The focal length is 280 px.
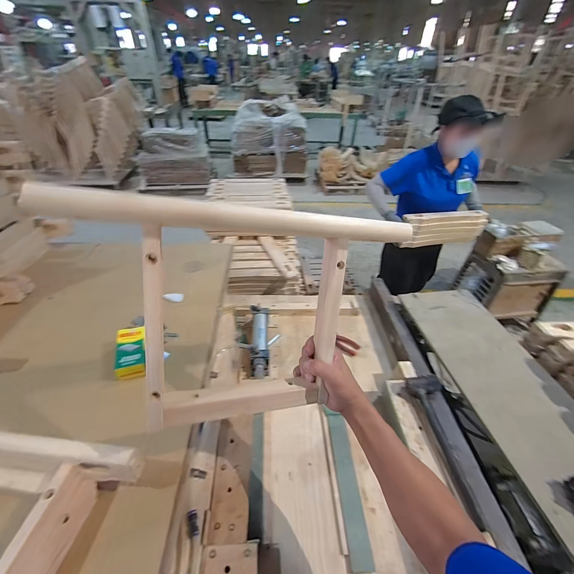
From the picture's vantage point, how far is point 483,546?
1.101 feet

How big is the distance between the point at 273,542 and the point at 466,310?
0.870 metres

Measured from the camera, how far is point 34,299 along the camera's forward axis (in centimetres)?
88.9

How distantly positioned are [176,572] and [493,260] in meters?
2.211

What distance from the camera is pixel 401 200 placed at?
1.549 m

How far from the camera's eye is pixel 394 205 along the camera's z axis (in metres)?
1.616

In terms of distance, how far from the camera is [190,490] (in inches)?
22.80

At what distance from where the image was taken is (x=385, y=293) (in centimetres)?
109.8

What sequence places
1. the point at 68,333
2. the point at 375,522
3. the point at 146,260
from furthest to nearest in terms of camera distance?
the point at 68,333 > the point at 375,522 > the point at 146,260

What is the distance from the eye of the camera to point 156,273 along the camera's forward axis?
13.81 inches

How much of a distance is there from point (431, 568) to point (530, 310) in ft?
7.794

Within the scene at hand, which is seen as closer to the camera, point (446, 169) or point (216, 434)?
point (216, 434)

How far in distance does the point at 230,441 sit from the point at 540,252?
2116 mm

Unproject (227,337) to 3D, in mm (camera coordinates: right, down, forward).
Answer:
(-200, 168, 939)

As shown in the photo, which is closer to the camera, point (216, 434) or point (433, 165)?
point (216, 434)

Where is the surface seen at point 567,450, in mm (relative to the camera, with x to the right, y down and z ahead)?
(629, 367, 627)

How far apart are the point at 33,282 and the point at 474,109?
5.908ft

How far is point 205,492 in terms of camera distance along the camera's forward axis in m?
0.587

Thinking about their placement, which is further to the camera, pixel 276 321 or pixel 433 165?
pixel 433 165

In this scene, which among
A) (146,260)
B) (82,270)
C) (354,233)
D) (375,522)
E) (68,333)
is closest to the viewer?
(146,260)

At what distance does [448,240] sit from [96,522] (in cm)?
168.0

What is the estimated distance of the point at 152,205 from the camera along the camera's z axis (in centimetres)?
32.4

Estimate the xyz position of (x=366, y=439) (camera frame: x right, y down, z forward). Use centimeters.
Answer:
(12.7, 24.5, 45.0)
